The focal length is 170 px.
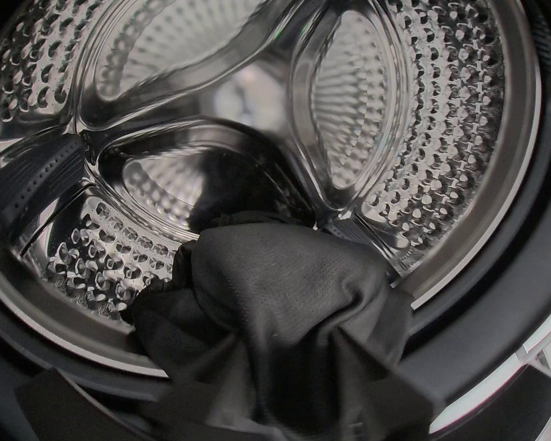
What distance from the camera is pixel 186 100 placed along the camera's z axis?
0.164 meters

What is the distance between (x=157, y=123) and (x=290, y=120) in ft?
0.539

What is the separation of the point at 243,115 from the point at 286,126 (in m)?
0.053

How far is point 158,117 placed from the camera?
0.561ft

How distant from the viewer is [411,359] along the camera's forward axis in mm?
75

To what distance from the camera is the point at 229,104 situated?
0.176 metres

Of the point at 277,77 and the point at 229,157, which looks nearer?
the point at 277,77

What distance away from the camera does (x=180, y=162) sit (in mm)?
206

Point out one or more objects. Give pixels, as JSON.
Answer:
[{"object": "black garment", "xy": [282, 297]}, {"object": "drum", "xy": [380, 111]}]

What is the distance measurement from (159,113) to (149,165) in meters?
0.069

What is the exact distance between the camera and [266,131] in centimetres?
20.3

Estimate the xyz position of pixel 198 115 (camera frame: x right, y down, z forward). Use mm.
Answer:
(-92, -124, 178)

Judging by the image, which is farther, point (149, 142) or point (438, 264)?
point (149, 142)

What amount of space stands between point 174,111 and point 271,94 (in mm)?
114

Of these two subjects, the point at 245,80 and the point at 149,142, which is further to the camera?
the point at 149,142

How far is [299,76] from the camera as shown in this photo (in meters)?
0.163

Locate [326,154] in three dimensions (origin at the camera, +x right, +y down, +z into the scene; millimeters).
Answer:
(71, -94, 230)

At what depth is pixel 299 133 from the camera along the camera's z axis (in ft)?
0.676
